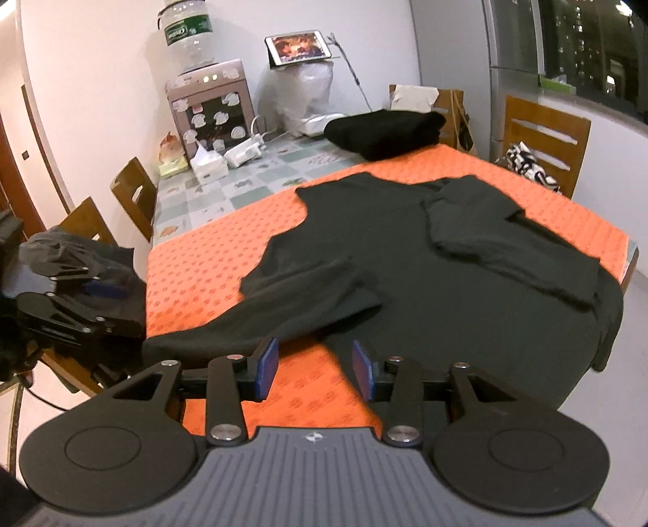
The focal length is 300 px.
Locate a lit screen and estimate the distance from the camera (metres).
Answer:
(298, 46), 0.812 metres

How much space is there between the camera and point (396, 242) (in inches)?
16.79

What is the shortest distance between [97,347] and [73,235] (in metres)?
0.291

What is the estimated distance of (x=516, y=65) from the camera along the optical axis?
993mm

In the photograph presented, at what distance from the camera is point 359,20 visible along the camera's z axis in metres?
1.078

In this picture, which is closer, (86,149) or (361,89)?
(86,149)

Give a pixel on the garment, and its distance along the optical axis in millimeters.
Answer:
(425, 260), 386 millimeters

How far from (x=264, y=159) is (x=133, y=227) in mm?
682

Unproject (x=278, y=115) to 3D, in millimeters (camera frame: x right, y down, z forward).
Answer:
(-150, -620, 1072)

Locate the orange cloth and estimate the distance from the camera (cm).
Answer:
(211,260), 48.6 cm

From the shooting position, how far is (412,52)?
128.2cm

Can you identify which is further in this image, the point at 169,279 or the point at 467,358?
the point at 169,279

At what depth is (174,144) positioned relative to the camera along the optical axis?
947 millimetres

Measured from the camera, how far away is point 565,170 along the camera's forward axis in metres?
0.811

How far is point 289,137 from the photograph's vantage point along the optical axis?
106.9 centimetres

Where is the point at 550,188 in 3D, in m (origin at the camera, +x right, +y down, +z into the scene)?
(0.866, -0.313, 0.839)

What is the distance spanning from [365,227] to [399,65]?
1384 mm

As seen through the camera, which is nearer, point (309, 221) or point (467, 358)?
point (467, 358)

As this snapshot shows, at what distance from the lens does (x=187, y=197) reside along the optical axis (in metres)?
0.761

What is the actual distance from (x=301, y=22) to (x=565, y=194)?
4.307ft
